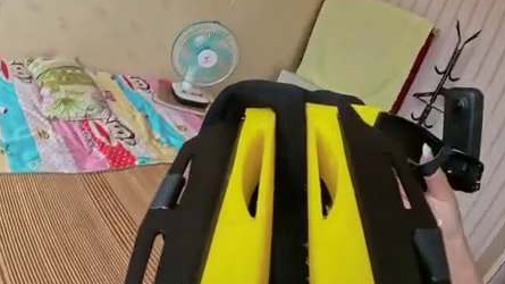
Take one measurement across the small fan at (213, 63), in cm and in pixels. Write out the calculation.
Physical size ≈ 42.0 cm
Endpoints: (171, 63), (237, 63)
Apparent size = 237 − 171 = 66 px
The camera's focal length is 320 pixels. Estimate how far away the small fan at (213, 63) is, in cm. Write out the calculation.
Depth = focal length × physical size / apparent size = 320 × 42.0 / 66 = 203.6 cm
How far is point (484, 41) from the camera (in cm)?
250.4
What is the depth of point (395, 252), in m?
0.071
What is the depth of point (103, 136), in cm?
117.9
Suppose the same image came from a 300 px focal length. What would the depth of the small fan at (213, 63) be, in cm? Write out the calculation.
Depth = focal length × physical size / apparent size = 300 × 42.0 / 66 = 190.9 cm
